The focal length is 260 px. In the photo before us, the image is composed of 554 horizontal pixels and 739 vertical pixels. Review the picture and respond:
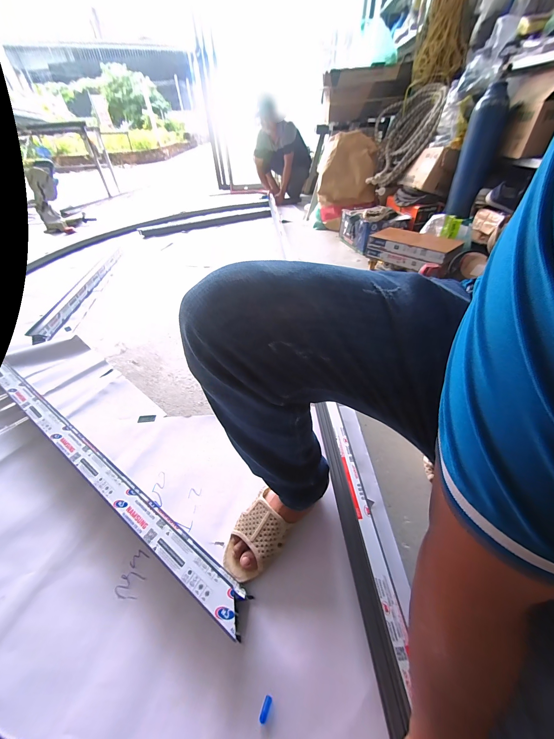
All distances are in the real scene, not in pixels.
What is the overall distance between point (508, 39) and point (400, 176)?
0.677m

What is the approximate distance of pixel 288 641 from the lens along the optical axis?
1.481ft

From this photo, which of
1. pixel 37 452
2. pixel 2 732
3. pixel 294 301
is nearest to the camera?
pixel 294 301

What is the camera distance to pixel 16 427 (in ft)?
2.592

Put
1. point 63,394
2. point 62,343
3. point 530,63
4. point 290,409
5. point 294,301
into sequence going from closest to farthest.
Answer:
point 294,301 → point 290,409 → point 63,394 → point 62,343 → point 530,63

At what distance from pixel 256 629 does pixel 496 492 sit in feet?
1.700

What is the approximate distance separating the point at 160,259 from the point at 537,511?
223.8 centimetres

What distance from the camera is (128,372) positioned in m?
0.976

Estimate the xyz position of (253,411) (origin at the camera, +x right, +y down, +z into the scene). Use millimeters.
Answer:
(-28, 49, 310)

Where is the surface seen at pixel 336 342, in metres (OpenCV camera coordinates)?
(0.062, -0.028, 0.278)

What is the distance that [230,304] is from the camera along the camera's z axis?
24.4 centimetres

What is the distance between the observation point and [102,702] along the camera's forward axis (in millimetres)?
402

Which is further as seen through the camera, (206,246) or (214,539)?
(206,246)

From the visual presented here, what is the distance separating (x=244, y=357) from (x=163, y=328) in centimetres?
108.7

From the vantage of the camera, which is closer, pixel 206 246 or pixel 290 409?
pixel 290 409

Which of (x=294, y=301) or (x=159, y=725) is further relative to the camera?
(x=159, y=725)

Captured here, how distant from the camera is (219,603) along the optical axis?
44.2 cm

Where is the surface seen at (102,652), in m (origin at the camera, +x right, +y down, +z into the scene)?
(-0.298, 0.482, 0.449)

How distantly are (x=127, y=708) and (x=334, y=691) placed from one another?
31.7 cm

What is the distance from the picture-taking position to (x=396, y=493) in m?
0.620

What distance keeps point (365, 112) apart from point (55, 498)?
9.640 ft

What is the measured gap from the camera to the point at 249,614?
1.536 feet

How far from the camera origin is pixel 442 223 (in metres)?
1.354
